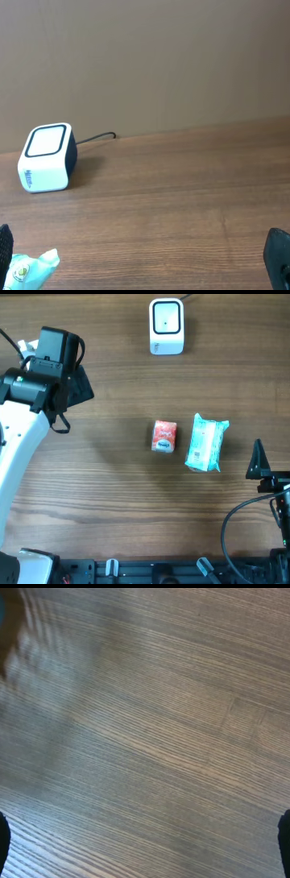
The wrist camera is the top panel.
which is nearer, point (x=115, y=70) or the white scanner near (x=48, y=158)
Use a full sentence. Measured from the camera, the closer of point (x=115, y=70) and the white scanner near (x=48, y=158) is the white scanner near (x=48, y=158).
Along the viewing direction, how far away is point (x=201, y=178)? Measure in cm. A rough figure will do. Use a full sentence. The distance between the lens and point (x=201, y=178) is 44 centimetres.
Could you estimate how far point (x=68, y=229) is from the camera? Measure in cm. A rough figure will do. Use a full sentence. The depth of point (x=68, y=229) is 38 centimetres.
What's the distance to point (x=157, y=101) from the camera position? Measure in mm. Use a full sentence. Looking through the camera, point (x=157, y=101) is about 600 millimetres away.
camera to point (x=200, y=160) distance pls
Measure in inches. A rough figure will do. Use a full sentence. The distance between the lens and point (x=200, y=160) is 19 inches.
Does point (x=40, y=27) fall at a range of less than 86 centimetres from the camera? yes
